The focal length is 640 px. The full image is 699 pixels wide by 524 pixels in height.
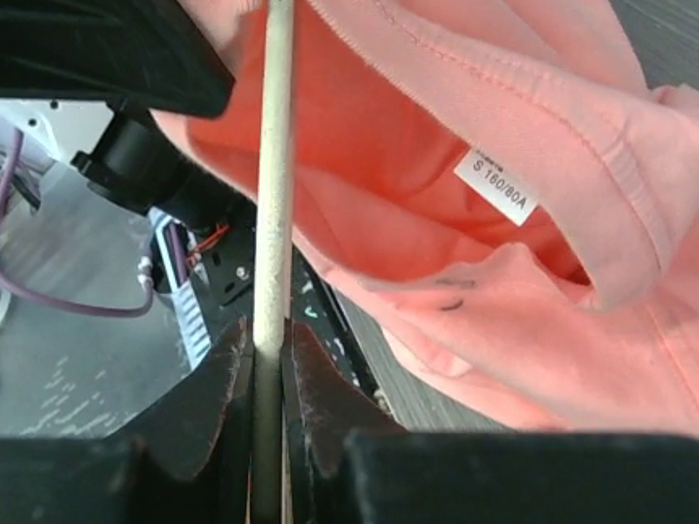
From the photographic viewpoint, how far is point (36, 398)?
61.2 cm

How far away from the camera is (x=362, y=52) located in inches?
6.13

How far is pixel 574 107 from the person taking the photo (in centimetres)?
17.2

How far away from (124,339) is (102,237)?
14.3 centimetres

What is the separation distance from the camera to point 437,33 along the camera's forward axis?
0.16 m

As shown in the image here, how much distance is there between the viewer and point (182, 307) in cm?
53.7

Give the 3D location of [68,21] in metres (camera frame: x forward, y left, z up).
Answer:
(0.139, 0.064, 0.055)

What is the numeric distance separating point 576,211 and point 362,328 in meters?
0.26

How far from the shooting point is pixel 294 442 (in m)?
0.08

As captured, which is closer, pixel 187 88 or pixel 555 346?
pixel 187 88

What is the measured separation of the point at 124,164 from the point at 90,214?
0.28 metres

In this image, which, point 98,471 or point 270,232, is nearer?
point 98,471

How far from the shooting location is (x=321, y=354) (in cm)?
12.0

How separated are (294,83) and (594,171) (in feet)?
0.29

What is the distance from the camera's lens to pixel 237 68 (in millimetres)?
166

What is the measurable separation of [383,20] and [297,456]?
113mm

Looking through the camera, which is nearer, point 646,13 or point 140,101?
point 140,101

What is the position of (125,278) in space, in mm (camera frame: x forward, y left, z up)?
(603, 219, -16)

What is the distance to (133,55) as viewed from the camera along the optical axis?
15.1cm

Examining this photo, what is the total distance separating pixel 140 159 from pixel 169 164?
27 mm

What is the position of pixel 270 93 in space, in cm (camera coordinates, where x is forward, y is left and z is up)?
(13.8, 1.7, 3.7)

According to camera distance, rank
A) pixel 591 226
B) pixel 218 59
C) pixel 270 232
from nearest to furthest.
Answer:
pixel 270 232, pixel 218 59, pixel 591 226

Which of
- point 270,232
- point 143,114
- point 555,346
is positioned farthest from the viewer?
point 143,114
